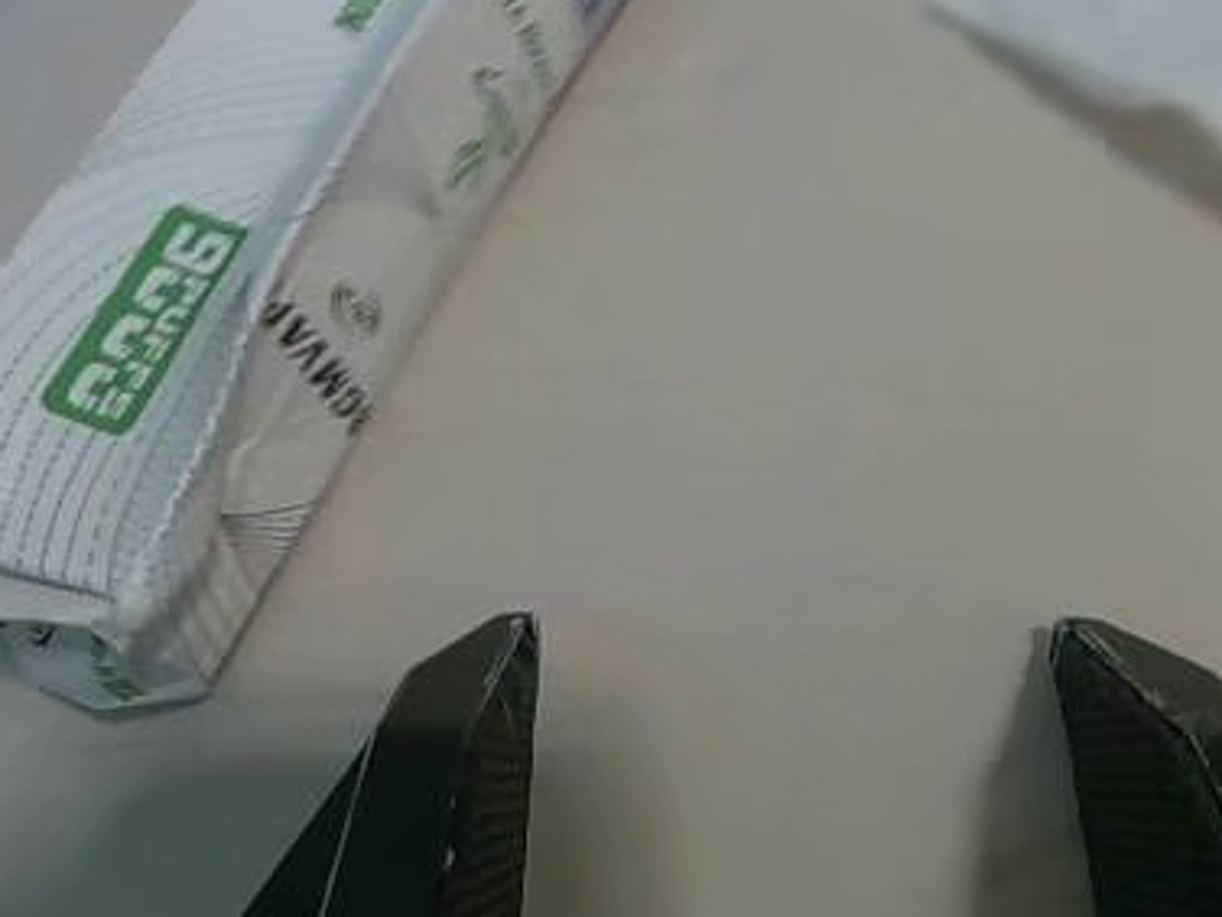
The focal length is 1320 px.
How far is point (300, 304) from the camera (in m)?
0.122
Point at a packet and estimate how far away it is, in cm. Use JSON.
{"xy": [115, 450], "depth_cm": 11.5}
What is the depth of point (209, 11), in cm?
13.6
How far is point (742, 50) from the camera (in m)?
0.156
